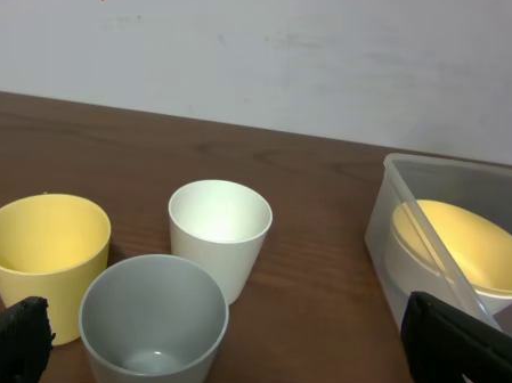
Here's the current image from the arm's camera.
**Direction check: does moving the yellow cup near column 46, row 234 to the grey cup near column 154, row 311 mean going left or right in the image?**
Right

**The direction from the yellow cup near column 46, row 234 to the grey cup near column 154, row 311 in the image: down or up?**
Down

